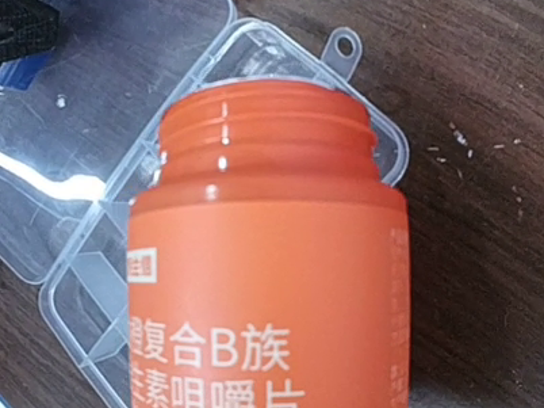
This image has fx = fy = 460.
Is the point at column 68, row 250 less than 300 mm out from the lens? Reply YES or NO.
YES
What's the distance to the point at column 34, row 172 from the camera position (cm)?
It's about 17.6 cm away.
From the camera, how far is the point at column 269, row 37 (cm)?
14.2 cm from the camera.
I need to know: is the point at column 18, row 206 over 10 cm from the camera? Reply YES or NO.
YES
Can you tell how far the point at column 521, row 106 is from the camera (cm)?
12.0 cm from the camera.
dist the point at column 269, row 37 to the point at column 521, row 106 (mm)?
About 80 mm.
